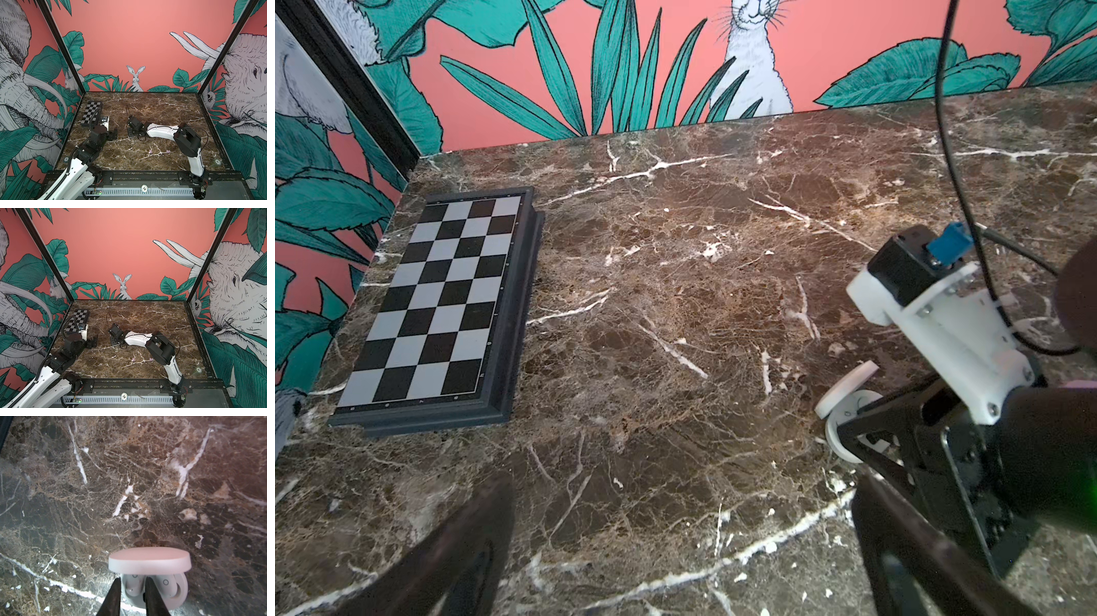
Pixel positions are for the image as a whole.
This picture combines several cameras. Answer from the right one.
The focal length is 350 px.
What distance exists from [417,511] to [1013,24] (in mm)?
921

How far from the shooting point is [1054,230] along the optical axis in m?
0.40

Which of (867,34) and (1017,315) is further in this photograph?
(867,34)

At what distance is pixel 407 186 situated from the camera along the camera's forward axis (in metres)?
0.47

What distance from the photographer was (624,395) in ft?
1.02

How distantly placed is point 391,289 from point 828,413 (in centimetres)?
41.2

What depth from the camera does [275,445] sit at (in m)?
0.33

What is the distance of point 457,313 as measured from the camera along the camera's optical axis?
314 millimetres

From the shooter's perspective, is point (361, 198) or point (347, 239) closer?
point (347, 239)

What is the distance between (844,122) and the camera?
1.704 ft

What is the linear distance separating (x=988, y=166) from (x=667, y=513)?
1.822ft

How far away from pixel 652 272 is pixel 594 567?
0.25m

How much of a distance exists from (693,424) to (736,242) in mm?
201

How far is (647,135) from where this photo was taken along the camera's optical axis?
0.51 m

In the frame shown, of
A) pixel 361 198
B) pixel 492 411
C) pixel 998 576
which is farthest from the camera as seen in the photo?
pixel 361 198

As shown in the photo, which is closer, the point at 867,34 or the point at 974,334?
the point at 974,334

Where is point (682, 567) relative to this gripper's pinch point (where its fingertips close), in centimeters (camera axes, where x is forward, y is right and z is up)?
(15.1, 0.0, -12.1)

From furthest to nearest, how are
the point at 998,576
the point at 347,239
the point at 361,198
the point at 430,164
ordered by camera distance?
the point at 430,164 → the point at 361,198 → the point at 347,239 → the point at 998,576

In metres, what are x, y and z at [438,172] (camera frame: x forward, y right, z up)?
(0.484, -0.357, 0.184)

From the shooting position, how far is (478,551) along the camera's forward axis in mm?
80

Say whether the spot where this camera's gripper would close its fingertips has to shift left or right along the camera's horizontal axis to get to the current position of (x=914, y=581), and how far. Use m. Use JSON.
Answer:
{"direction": "right", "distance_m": 0.052}

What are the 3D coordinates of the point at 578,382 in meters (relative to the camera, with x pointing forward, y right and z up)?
(0.317, -0.099, -0.063)

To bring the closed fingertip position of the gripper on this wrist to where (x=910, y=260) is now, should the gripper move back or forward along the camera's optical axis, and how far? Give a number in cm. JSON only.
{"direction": "forward", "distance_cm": 8.4}

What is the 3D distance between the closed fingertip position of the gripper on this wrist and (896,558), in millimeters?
53

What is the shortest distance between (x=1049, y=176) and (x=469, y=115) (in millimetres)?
797

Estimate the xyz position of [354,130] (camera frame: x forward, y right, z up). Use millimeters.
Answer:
(455, -453, 228)

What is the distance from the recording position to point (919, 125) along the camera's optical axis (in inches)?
20.04
